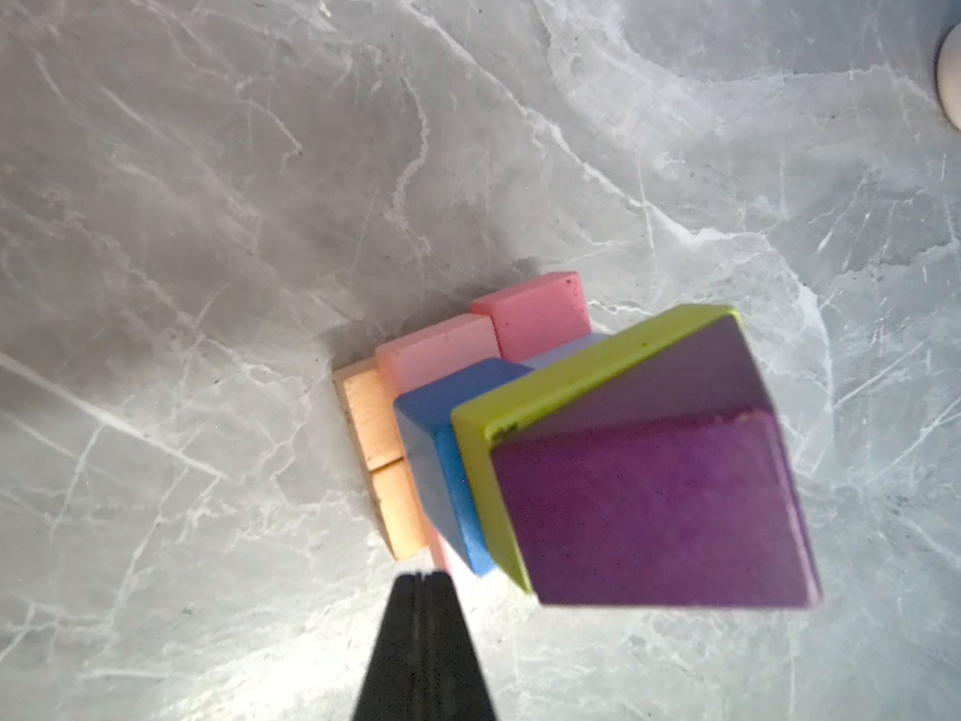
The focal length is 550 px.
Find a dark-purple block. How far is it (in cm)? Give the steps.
Pixel: (647, 482)
Edge pixels: (519, 543), (786, 456)
Size in the image = sqrt((786 - 519)**2 + (543 - 456)**2) = 281 px
Physical size ~ 4.1 cm
Distance = focal length * physical size / size in the image = 550 * 4.1 / 281 = 8.0 cm
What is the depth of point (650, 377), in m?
0.094
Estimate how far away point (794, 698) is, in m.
0.226
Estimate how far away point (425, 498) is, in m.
0.130
